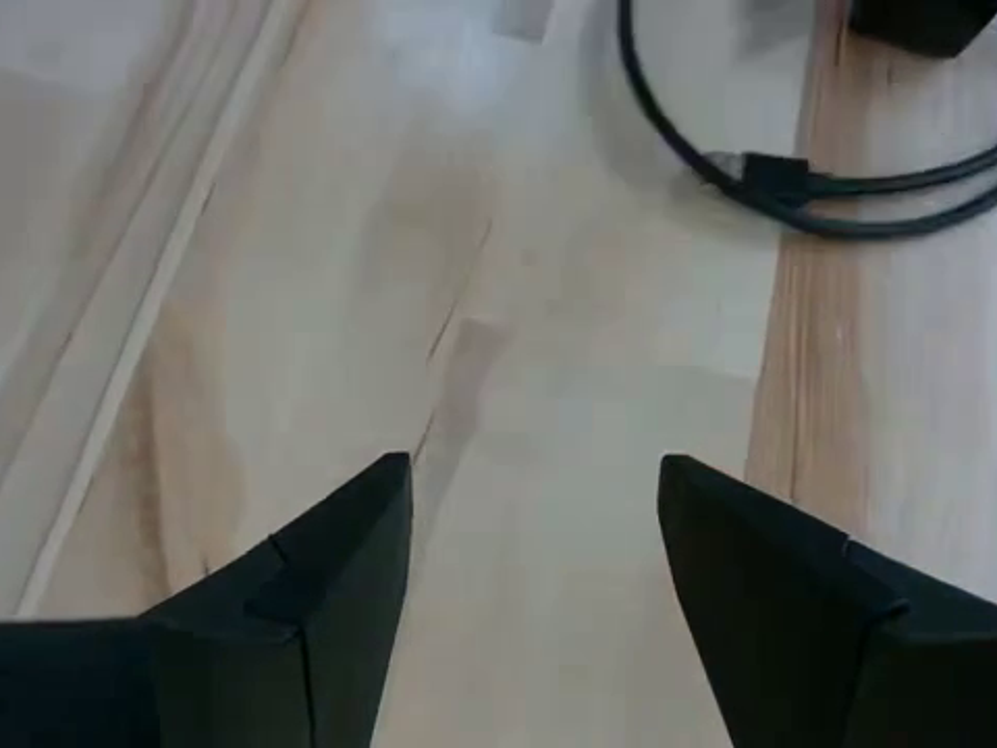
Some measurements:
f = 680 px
Compute the x-y correction (end-effector frame, no approach) needed to point the gripper at the black charger block at (914, 32). Tell me briefly. -> Shift 14.0 cm to the right and 8.5 cm up.
Does the TCP fall short of the black charger block at (914, 32) after 10 cm along its heading? (Y/N) -> Y
